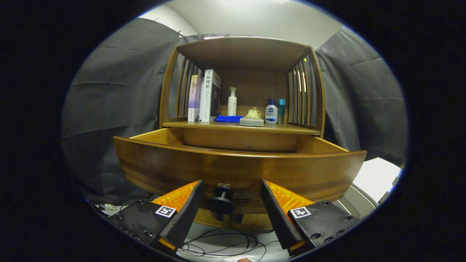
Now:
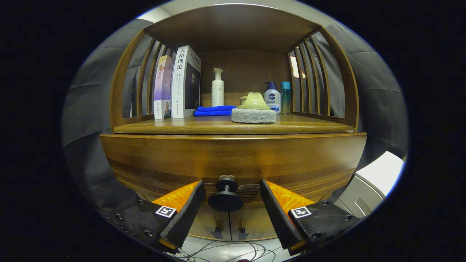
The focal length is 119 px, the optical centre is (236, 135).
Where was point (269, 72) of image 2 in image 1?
[272, 89]
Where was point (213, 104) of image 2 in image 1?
[228, 114]
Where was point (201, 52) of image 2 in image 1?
[221, 71]
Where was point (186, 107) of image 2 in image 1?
[211, 115]
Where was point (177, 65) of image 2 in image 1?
[205, 85]
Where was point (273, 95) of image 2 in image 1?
[271, 109]
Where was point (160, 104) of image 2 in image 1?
[192, 111]
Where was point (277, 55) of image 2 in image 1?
[279, 74]
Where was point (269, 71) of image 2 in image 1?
[272, 89]
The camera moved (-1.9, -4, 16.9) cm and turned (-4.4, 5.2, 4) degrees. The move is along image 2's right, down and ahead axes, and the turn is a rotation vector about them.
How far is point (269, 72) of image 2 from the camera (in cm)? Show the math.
In image 1: (272, 89)
Lens distortion: too large to triangulate
Estimated depth ≈ 45.3 cm
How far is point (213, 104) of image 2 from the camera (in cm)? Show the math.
In image 1: (228, 114)
Lens distortion: too large to triangulate
Estimated depth ≈ 39.2 cm
